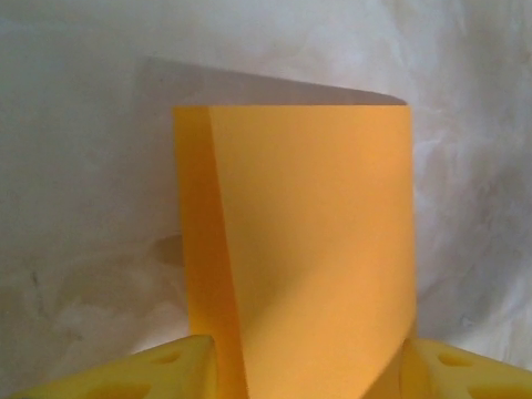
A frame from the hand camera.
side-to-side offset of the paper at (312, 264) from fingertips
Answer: right by 0.1 centimeters
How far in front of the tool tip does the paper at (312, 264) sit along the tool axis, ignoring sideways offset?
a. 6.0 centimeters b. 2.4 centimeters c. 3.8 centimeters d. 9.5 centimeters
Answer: b
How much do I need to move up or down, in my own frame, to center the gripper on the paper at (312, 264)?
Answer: up by 0.8 centimeters
